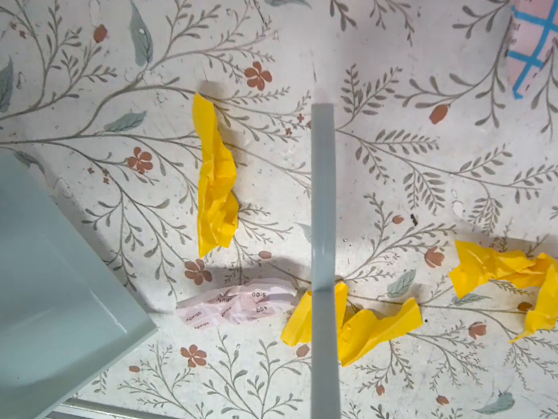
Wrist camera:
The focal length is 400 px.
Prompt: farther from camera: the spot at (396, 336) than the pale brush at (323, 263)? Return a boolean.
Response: true

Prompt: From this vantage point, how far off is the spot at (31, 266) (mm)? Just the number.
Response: 275

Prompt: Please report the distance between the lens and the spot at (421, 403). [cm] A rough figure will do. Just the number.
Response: 26

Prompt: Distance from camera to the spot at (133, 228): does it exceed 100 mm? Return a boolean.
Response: true

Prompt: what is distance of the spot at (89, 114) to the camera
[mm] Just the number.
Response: 260

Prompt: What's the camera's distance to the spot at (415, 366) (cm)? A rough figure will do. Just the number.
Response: 26

